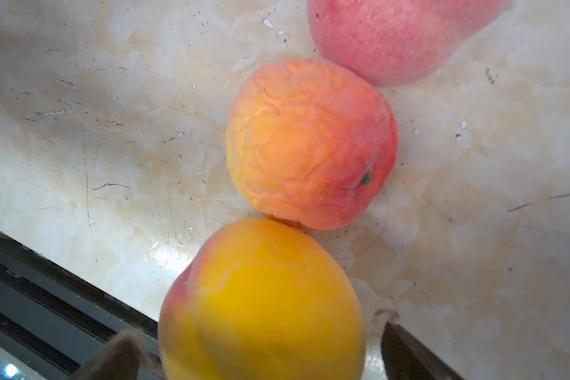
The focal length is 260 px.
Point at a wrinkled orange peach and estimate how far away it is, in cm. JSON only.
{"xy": [311, 144], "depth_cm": 9.1}
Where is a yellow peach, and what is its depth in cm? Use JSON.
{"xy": [259, 292], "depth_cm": 8.5}
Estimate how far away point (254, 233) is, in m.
0.100
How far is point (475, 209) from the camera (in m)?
0.140
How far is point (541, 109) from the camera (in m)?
0.137
